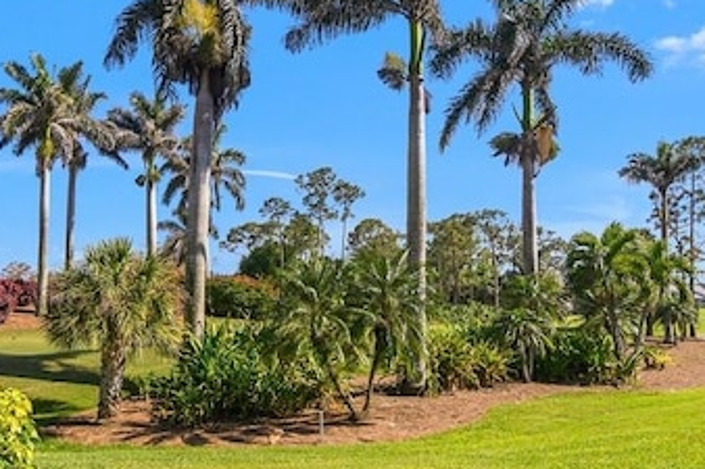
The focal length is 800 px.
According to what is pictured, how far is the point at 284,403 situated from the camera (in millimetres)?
16763

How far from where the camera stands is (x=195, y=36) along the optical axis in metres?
19.7

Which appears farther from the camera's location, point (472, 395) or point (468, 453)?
point (472, 395)

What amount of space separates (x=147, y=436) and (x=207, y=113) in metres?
8.94

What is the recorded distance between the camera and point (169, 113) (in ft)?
149

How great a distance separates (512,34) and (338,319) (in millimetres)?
15232

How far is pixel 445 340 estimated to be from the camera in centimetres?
2164

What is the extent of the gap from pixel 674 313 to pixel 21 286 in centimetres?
3258

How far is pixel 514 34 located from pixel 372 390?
1425cm

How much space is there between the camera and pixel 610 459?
9.07 meters

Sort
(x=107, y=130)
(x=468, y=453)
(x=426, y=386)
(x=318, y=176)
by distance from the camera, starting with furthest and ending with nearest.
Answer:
(x=318, y=176)
(x=107, y=130)
(x=426, y=386)
(x=468, y=453)

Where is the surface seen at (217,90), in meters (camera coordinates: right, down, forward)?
(-3.53, -3.77, 20.83)

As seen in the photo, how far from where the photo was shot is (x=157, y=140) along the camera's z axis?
146 feet

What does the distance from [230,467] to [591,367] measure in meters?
17.0

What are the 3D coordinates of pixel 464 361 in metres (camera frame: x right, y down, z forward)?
(2.89, 3.32, 21.28)

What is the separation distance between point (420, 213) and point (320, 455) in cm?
995

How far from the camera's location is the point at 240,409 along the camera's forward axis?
653 inches

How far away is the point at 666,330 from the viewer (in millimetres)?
39767

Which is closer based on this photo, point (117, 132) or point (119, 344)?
point (119, 344)

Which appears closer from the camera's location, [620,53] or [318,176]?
[620,53]

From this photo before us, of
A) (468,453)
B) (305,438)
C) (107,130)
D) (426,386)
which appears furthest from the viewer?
(107,130)

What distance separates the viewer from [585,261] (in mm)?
26935

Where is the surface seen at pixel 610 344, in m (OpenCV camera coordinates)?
(8.06, 3.47, 25.88)
